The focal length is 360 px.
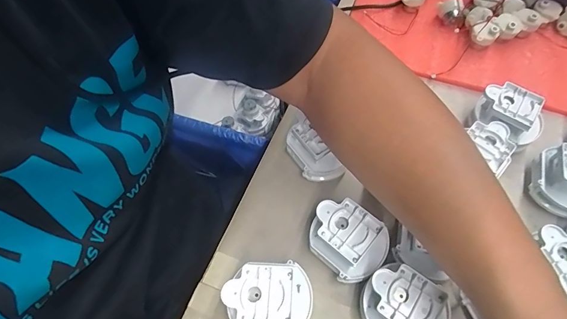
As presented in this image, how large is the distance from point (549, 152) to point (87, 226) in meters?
0.427

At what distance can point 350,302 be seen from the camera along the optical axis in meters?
0.326

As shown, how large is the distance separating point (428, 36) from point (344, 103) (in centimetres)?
30.7

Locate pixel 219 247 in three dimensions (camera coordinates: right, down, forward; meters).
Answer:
(-0.062, 0.086, 0.356)

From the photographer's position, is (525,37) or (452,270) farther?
(525,37)

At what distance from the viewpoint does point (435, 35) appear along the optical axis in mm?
472

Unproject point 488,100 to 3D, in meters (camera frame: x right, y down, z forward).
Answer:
(0.224, -0.065, 0.382)

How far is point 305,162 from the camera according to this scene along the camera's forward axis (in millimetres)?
366

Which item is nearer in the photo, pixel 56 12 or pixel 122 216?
pixel 56 12

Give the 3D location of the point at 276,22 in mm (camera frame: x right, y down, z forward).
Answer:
(-5, -95, 247)

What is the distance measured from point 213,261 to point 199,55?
191 mm

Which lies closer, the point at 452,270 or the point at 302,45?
the point at 452,270

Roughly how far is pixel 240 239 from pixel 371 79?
8.03 inches

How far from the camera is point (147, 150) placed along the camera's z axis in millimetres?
264

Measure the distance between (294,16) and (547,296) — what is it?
0.750 ft

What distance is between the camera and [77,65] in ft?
0.652

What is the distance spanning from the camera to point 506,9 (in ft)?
1.494

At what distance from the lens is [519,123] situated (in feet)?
1.178

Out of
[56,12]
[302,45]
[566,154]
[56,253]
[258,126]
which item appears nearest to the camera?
[56,12]

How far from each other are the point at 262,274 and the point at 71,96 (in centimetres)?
18.6

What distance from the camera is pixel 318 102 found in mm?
269

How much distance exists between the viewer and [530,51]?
1.494 ft

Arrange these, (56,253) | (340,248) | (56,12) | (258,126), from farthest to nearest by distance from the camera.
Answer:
(258,126)
(340,248)
(56,253)
(56,12)
